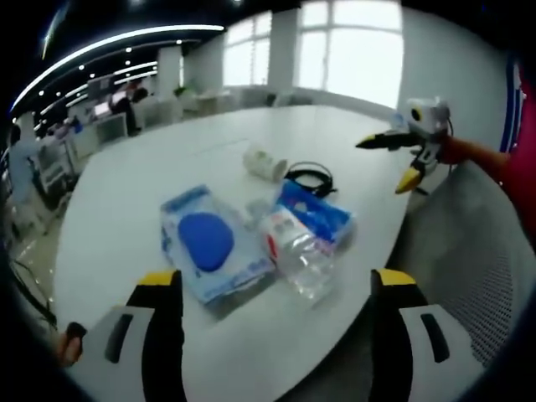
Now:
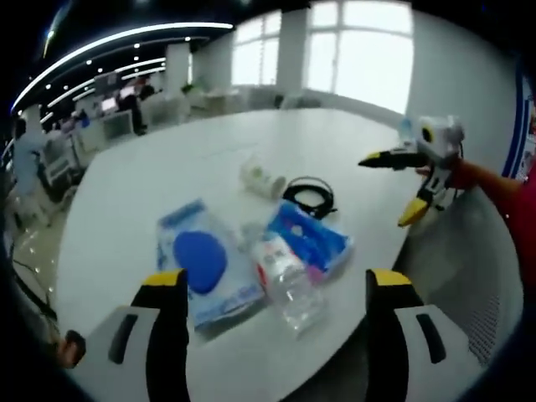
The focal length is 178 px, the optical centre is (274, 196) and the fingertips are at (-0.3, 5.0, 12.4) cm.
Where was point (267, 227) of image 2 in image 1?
[273, 204]
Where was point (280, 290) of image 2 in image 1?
[293, 256]
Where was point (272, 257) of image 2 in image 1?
[282, 226]
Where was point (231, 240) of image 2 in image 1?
[237, 219]
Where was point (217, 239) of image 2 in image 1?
[222, 220]
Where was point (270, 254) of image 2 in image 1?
[279, 223]
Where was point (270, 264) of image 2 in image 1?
[281, 233]
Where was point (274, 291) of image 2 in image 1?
[285, 262]
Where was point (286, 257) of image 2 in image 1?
[296, 226]
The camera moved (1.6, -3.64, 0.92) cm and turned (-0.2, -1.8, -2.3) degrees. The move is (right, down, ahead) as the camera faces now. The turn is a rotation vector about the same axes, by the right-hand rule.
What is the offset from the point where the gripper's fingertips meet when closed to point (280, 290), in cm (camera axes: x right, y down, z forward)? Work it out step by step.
In image 1: (293, 256)
Lens distortion: too large to triangulate
Depth ~ 17.7 cm
Right of the camera ~ 0.6 cm
Down from the camera ~ 10.3 cm
From the fingertips = (right, down, depth) - fingertips = (0.6, 10.3, 17.7) - (-0.3, 5.0, 12.4) = (0.9, 5.3, 5.3) cm
If I closed now, would that point be between the fingertips? no
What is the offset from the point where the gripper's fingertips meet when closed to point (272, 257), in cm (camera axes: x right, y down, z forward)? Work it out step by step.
In image 1: (282, 226)
Lens distortion: too large to triangulate
Depth ~ 19.9 cm
Right of the camera ~ -0.3 cm
Down from the camera ~ 7.1 cm
From the fingertips = (right, down, depth) - fingertips = (-0.3, 7.1, 19.9) - (-0.3, 5.0, 12.4) = (0.0, 2.1, 7.5) cm
If I closed now, would that point be between the fingertips? no
